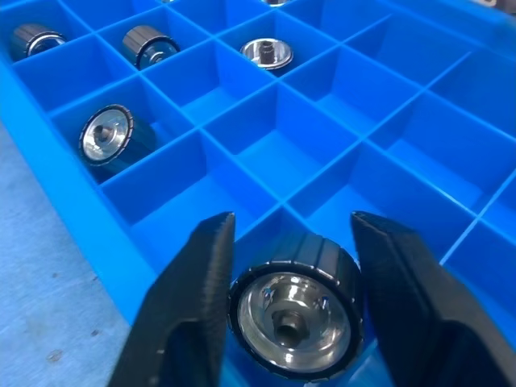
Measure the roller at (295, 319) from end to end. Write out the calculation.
True size ≈ 3.9 cm
Opposite edges: (250, 354), (358, 272)
Apparent size = √((358 − 250)² + (354 − 272)²) = 136 px
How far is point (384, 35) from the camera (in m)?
0.214
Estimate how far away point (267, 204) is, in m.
0.140
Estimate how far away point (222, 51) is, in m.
0.194
